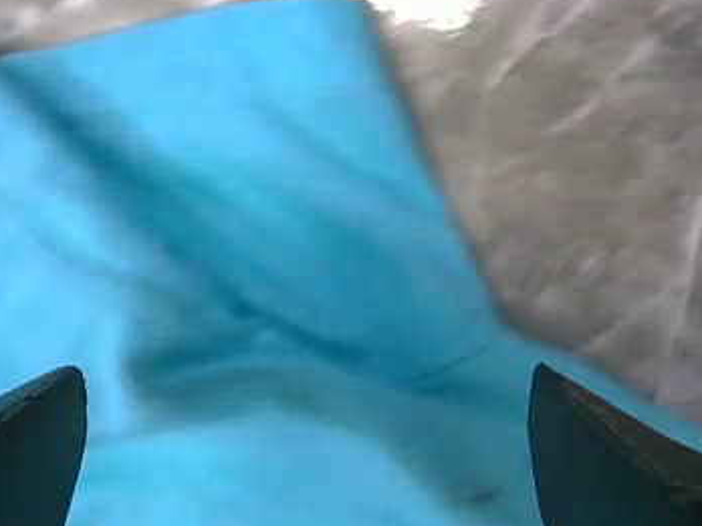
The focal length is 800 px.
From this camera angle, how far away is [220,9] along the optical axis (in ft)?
0.558

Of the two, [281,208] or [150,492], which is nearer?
[281,208]

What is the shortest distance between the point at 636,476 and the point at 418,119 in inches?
3.69

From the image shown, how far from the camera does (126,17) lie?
0.176 metres

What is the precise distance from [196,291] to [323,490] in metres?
0.055

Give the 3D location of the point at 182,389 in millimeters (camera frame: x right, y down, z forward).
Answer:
(-40, 30, 185)

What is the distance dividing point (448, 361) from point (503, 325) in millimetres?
14

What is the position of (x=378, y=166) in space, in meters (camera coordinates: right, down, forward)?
(0.006, -0.020, 0.170)

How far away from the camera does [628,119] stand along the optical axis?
15.7cm

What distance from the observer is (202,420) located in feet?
0.607

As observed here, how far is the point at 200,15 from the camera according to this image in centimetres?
17.2

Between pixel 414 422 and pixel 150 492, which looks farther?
pixel 150 492

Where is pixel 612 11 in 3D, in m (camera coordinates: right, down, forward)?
(0.050, -0.048, 0.153)

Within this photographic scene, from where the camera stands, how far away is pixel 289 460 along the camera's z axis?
7.22 inches

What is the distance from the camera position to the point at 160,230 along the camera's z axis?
18.1 centimetres

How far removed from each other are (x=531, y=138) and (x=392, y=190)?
0.031 m

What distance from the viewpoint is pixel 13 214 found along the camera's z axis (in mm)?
191

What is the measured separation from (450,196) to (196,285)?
0.198ft

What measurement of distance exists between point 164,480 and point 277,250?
67 mm

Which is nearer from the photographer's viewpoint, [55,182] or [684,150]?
[684,150]

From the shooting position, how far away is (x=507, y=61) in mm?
160
